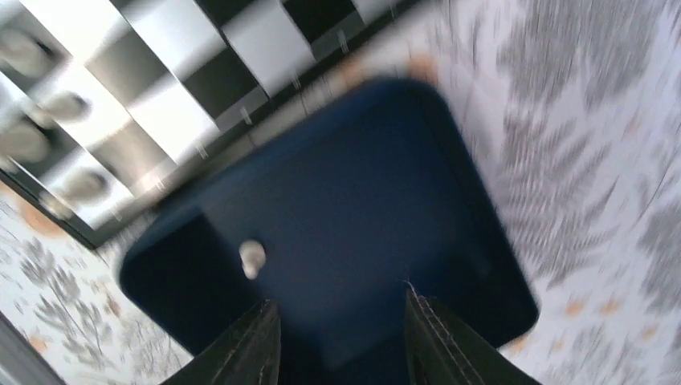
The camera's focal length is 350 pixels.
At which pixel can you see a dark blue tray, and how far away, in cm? (361, 208), 23.3 centimeters
